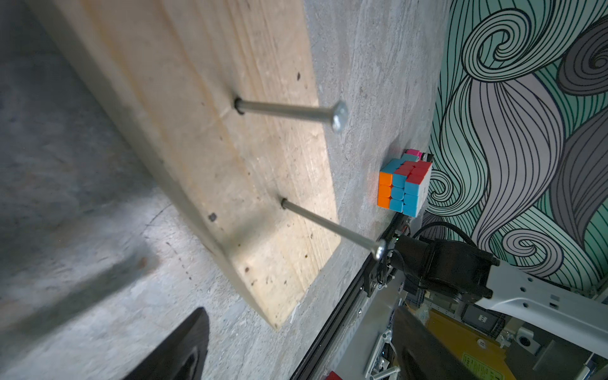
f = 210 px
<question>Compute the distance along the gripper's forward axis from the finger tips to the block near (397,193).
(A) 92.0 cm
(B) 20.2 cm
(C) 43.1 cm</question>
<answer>(B) 20.2 cm</answer>
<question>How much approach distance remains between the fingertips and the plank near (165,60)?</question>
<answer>0.6 cm.</answer>
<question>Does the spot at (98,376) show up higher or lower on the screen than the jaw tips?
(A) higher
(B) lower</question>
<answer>(B) lower</answer>
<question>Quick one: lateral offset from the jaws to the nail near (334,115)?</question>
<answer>Right: 0.8 cm.</answer>
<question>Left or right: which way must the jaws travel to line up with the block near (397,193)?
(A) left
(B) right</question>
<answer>(B) right</answer>
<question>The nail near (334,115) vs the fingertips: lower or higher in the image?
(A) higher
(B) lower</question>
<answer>(A) higher</answer>
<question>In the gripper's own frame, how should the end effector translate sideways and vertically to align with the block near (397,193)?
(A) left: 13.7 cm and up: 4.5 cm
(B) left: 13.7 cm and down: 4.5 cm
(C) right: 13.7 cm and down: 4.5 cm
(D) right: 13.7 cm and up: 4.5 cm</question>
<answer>(C) right: 13.7 cm and down: 4.5 cm</answer>
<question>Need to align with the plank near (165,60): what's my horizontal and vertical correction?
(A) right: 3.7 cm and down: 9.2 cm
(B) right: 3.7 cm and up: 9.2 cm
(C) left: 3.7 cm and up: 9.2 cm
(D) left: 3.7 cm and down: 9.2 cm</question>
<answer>(C) left: 3.7 cm and up: 9.2 cm</answer>
